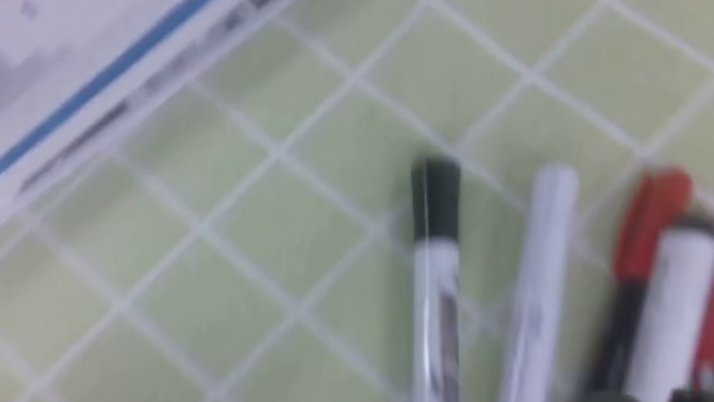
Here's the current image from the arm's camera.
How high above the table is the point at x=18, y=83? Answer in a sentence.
It's 36 mm up.
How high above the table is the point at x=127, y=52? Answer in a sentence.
Its height is 25 mm.
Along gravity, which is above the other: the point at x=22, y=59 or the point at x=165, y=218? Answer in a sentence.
It's the point at x=22, y=59.
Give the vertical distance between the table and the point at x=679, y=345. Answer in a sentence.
It's 19 mm up.
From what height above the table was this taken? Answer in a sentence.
It's 303 mm up.
